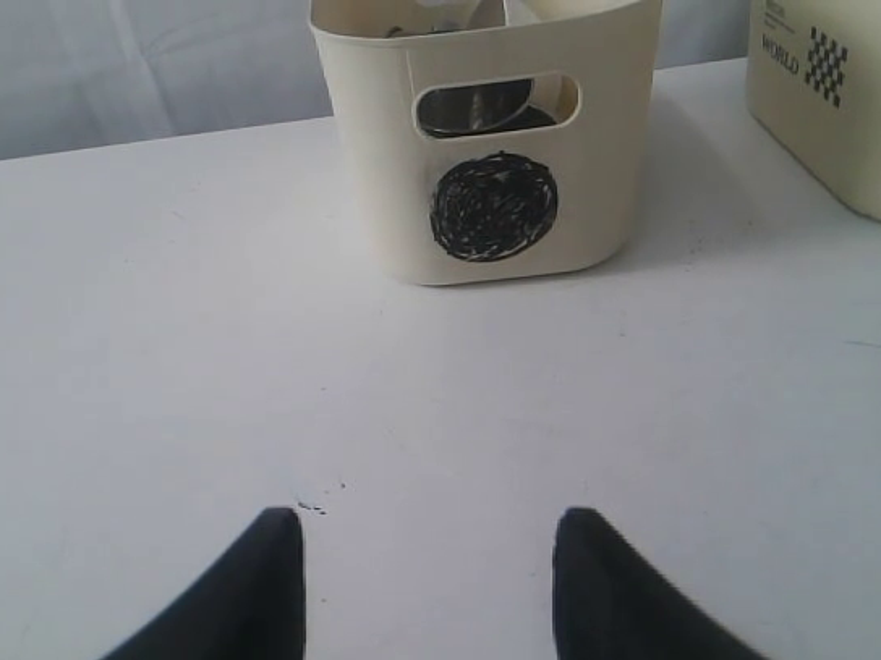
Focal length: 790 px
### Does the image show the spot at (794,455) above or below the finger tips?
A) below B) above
B

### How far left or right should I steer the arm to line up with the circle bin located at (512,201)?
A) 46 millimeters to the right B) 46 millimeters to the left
A

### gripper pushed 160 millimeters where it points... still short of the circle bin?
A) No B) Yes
B

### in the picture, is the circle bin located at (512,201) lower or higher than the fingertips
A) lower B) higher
B

